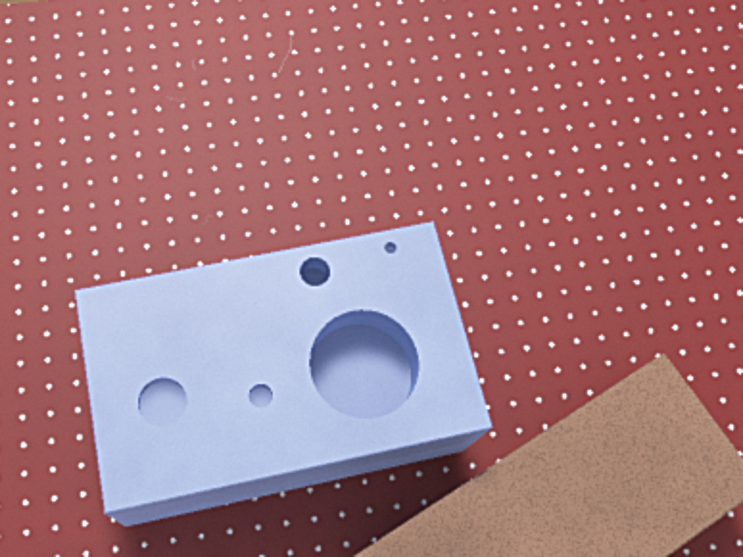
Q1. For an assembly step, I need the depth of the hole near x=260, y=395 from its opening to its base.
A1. 6 millimetres

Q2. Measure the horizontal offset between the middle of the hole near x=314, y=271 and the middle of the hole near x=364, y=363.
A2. 47 millimetres

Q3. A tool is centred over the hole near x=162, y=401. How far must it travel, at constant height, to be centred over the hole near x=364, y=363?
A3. 89 millimetres

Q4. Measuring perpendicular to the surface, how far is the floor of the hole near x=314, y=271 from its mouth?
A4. 16 millimetres

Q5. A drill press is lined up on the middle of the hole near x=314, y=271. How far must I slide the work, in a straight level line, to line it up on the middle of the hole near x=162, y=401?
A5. 88 millimetres

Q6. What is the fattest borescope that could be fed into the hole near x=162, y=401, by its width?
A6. 21 millimetres

